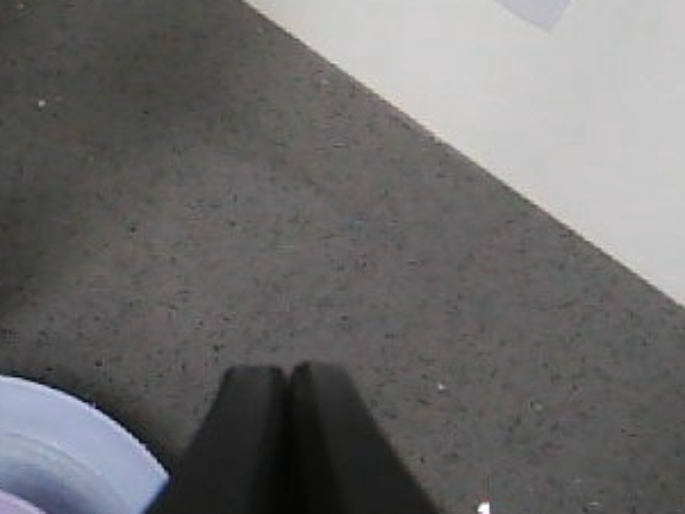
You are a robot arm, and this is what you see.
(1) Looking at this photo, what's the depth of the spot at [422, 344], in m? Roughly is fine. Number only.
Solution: 0.60
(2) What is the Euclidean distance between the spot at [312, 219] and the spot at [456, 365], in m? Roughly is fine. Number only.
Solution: 0.11
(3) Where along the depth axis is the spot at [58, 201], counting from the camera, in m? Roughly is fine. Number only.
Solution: 0.60
